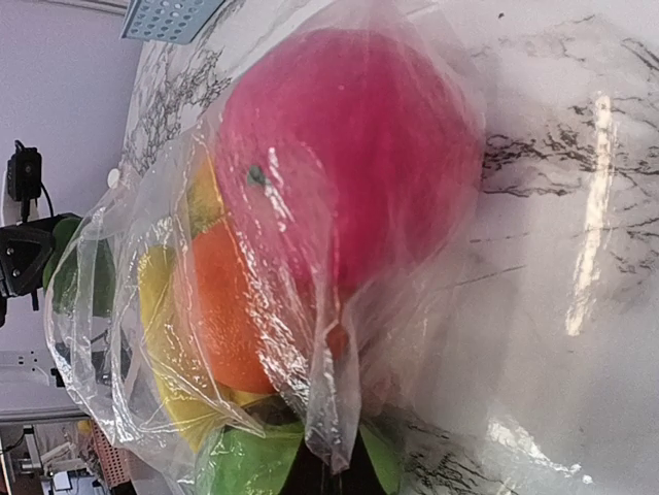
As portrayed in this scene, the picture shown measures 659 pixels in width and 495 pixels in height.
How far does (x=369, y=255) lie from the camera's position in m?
0.076

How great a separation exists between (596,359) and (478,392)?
0.141ft

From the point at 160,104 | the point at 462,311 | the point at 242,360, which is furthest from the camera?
the point at 160,104

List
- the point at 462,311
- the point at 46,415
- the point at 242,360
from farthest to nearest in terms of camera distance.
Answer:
the point at 46,415, the point at 462,311, the point at 242,360

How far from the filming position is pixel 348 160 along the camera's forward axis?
73 mm

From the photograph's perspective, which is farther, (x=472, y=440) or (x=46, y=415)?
(x=46, y=415)

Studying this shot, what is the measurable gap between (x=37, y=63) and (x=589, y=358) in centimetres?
96.9

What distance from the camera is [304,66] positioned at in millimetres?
77

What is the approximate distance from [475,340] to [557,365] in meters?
0.030

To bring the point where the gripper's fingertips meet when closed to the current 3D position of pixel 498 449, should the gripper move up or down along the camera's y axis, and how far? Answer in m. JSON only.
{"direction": "down", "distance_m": 0.019}

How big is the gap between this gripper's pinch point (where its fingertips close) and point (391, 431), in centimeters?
5.8

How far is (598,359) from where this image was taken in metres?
0.078

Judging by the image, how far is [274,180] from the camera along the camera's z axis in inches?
3.07

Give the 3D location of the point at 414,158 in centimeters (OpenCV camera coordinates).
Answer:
(2.1, -2.0, 7.8)

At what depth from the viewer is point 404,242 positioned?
0.081 metres

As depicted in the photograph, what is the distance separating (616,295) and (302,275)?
88mm

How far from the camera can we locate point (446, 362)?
0.119m

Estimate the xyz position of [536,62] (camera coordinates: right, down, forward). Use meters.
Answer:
(0.071, -0.060, 0.092)

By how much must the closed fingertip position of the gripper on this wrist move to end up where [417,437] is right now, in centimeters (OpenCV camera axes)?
(3.8, 2.6, 3.2)

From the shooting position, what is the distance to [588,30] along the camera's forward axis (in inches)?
3.00

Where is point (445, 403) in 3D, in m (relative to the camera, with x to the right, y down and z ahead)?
(0.046, 0.059, 0.117)

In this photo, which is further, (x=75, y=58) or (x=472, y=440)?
(x=75, y=58)

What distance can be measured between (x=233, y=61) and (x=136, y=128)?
0.401m

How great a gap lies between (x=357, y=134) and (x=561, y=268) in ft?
0.239

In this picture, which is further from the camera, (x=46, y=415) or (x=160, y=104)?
(x=46, y=415)

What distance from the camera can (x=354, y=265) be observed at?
0.249ft

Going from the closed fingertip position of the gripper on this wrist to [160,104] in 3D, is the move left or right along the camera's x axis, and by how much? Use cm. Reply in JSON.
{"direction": "left", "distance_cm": 22.3}
